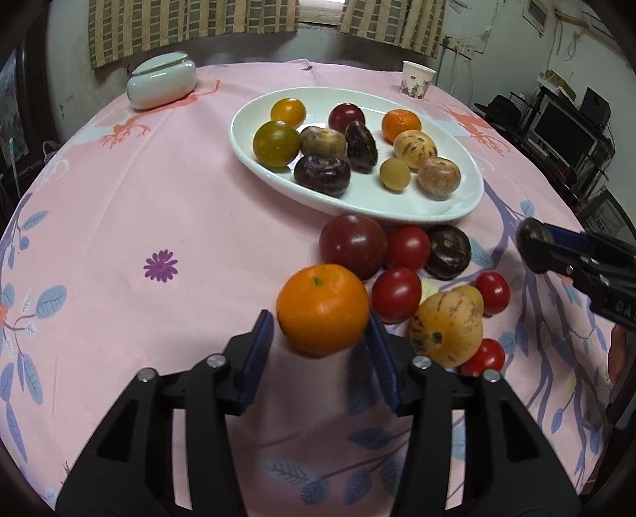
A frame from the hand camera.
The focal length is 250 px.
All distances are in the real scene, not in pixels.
| measured distance point (512, 354) to point (456, 421) | 0.073 m |
| measured distance point (220, 357) to point (289, 313) | 0.037 m |
| measured distance point (146, 168) to point (403, 129) | 0.271 m |
| estimated depth of point (220, 357) | 0.078 m |
| range to point (512, 354) | 0.124 m |
